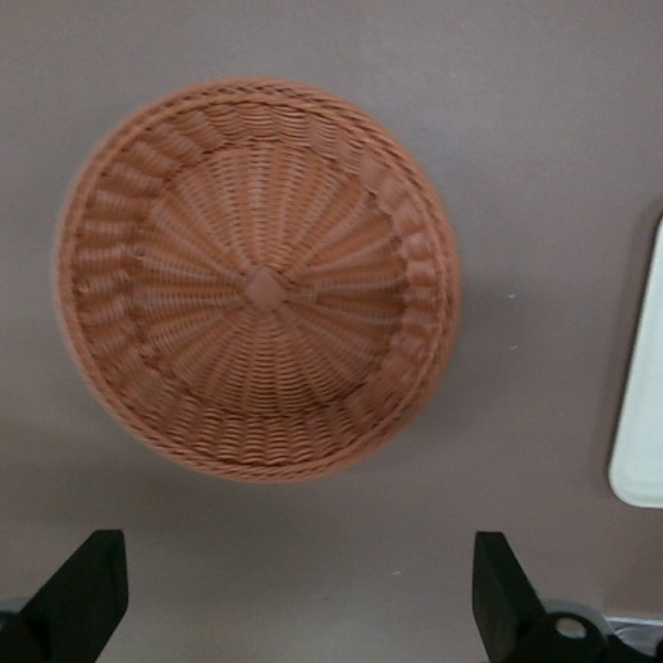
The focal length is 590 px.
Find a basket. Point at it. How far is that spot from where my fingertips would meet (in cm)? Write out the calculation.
Where the fingertips would meet: pixel (304, 540), depth ≈ 16.3 cm
Basket: pixel (258, 270), depth ≈ 46.1 cm
Forward = object depth − fingertip depth = 46.1 − 16.3 = 29.8 cm
Right of the fingertips ≈ -5.8 cm
Down from the fingertips ≈ -11.5 cm
Distance = √(forward² + right² + down²) = √(29.8² + (-5.8)² + (-11.5)²) = 32.5 cm
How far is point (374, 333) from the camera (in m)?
0.47
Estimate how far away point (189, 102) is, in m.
0.39
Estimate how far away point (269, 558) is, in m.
0.55
